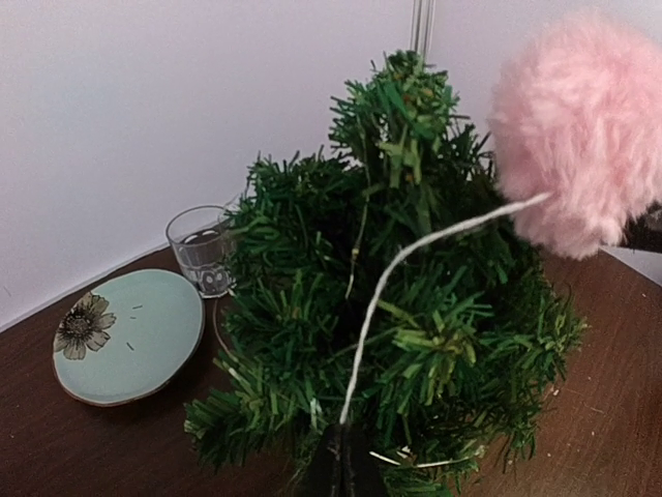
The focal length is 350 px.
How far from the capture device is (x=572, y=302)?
0.42m

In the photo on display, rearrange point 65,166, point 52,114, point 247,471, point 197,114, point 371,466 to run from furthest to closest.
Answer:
point 197,114 > point 65,166 > point 52,114 > point 247,471 > point 371,466

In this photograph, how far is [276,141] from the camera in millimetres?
584

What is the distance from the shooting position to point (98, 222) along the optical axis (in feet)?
1.39

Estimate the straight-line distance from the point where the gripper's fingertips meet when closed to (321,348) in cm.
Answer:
3.8

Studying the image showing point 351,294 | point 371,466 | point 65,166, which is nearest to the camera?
point 371,466

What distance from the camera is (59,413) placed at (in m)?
0.26

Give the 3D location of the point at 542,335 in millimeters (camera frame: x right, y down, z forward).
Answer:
(68, 26, 101)

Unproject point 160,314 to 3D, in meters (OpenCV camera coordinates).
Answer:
(-0.212, 0.065, 0.373)

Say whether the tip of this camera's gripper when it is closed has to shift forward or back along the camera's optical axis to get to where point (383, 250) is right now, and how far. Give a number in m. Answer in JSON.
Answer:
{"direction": "forward", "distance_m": 0.032}

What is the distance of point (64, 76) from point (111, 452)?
1.418 ft

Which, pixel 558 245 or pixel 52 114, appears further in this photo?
pixel 52 114

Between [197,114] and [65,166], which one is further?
[197,114]

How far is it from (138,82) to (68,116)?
10.5 centimetres

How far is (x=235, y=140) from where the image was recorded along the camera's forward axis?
20.71 inches

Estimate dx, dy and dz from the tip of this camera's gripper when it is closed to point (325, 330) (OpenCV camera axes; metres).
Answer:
(-0.007, -0.026, 0.035)

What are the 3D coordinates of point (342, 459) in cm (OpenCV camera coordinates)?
(0.1, 4.7, 7.3)

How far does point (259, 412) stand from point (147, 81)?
46.3cm

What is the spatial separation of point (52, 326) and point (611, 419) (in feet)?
2.28

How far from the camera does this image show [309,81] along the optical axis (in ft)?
1.85

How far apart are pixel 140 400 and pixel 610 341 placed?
1.867 ft

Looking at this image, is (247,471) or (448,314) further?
(247,471)

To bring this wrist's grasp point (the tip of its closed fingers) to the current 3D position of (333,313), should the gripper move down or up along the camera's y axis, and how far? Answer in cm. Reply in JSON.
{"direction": "up", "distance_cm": 3.2}

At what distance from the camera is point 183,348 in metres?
0.33

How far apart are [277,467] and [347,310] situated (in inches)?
8.15

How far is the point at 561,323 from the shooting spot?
0.10 metres

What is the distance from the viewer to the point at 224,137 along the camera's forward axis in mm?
509
